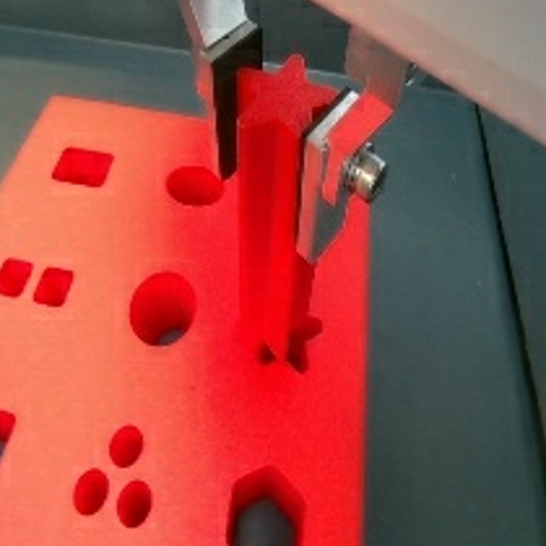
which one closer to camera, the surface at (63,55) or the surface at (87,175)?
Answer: The surface at (87,175)
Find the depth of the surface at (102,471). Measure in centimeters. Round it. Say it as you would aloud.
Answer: Eighteen centimetres
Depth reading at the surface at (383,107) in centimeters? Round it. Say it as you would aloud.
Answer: Eleven centimetres
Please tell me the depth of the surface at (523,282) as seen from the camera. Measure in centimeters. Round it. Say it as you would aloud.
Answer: Twenty-nine centimetres
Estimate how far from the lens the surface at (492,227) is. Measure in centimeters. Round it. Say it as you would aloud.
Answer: Thirty-two centimetres
